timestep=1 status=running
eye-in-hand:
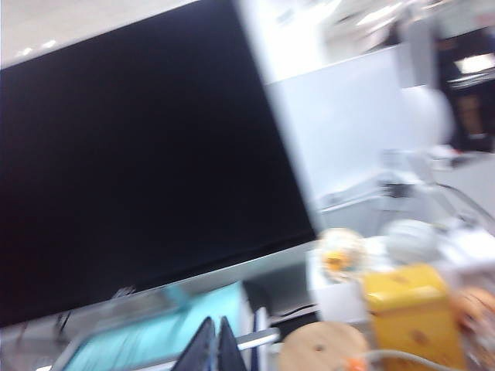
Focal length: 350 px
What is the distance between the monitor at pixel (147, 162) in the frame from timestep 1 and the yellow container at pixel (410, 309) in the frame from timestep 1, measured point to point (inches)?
13.0 in
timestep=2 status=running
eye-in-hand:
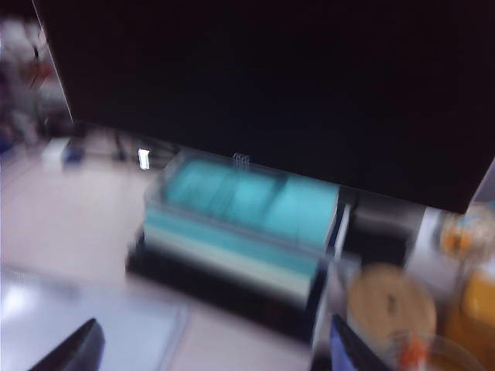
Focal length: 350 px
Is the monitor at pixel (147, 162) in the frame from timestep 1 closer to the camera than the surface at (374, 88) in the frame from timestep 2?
no
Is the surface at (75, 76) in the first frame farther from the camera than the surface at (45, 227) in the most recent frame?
no
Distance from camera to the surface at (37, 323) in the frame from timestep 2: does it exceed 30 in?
no
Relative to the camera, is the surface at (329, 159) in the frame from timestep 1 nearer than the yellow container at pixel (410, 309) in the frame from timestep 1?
no
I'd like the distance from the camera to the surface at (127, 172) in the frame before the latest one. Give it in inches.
16.4 in
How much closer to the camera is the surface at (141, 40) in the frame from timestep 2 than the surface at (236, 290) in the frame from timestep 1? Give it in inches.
6.6 in
